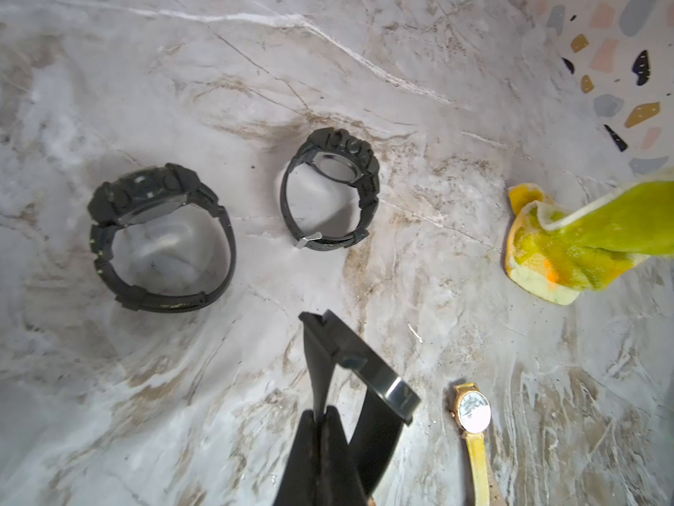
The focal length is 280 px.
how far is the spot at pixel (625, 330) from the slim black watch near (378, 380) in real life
I'd say 44cm.

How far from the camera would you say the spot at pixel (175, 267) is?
Its depth is about 17cm.

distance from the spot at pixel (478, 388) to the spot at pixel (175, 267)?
25cm

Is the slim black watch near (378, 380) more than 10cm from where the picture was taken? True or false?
False.

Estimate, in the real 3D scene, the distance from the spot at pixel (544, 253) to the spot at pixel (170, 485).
Somewhere around 36cm.

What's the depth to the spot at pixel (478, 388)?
It's roughly 24cm from the lens.

